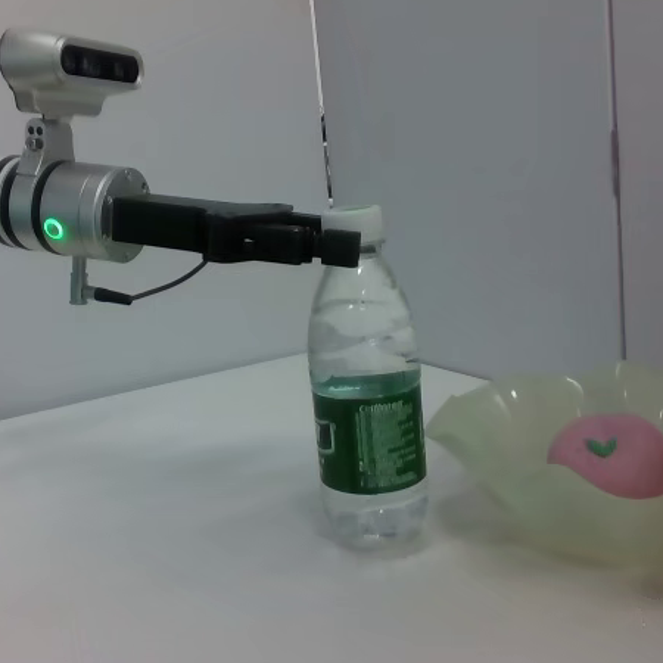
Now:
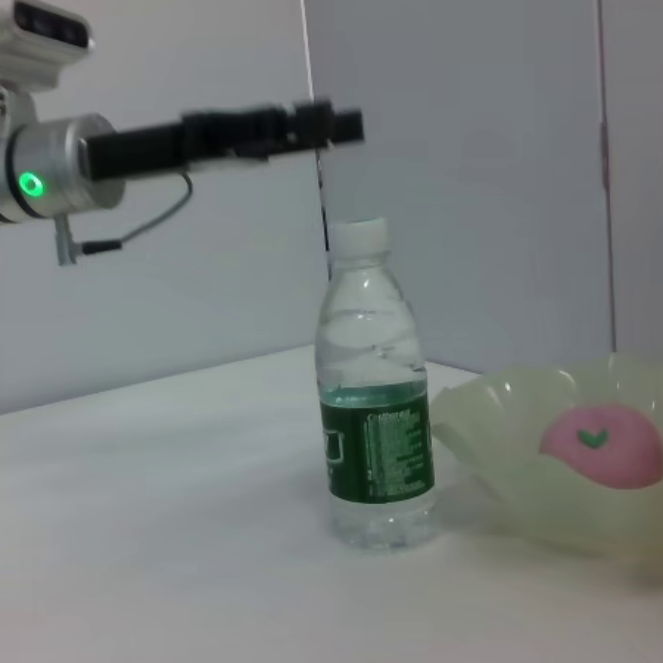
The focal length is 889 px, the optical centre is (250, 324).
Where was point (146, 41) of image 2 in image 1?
[156, 46]
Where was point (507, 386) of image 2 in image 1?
[514, 393]
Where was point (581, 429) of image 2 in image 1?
[589, 438]
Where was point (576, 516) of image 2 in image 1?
[584, 525]
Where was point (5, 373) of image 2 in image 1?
[13, 376]
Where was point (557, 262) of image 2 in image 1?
[567, 269]
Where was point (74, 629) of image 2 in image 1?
[79, 635]
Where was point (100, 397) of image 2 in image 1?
[108, 400]
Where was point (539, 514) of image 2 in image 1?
[547, 523]
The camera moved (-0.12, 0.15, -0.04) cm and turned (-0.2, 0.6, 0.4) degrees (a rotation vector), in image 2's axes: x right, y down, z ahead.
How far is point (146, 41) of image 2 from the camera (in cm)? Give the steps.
Same point in image 1: (156, 46)
Lens distortion: small
With the camera's turn undone = (156, 46) rotated by (0.2, -0.6, -0.4) degrees = (145, 43)
Shift in y = 43 - 41 = 2 px, too small to triangulate
Depth by eye ~ 89.9 cm
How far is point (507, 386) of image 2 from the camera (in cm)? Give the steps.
Same point in image 1: (514, 393)
Lens distortion: small
With the camera's turn undone = (514, 393) rotated by (0.2, -0.6, -0.4) degrees = (504, 388)
Shift in x = 504 - 507 = -3 px, too small to triangulate
Depth by eye ~ 59.1 cm
